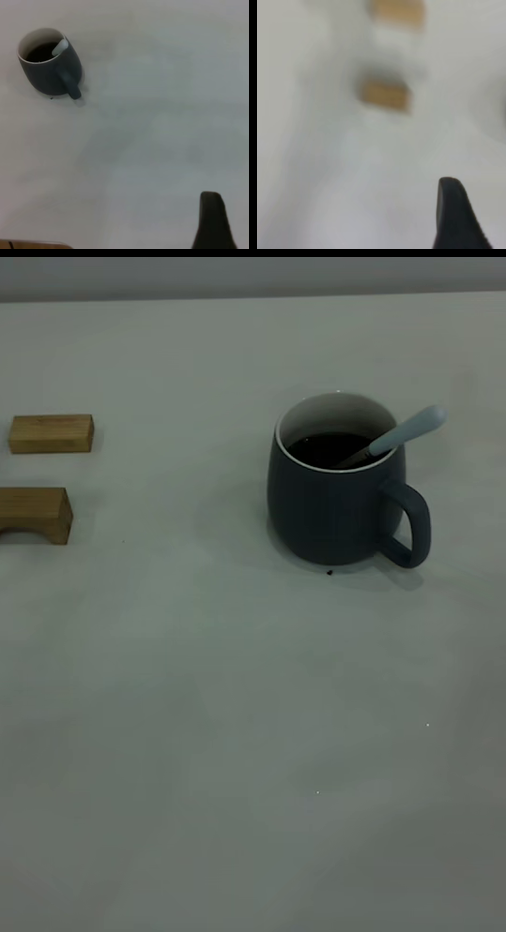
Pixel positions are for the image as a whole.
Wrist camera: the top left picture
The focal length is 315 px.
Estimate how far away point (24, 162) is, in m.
0.529
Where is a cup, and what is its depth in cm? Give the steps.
Pixel: (48, 70)
Edge pixels: (28, 78), (76, 54)
Span in pixels = √((76 − 28)² + (78 − 54)²) = 54 px
Actual span ≈ 9.5 cm
Distance from the camera = focal length × actual span ÷ span in pixels = 315 × 9.5 ÷ 54 = 55.4 cm
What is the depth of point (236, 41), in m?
0.654
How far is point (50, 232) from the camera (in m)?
0.474
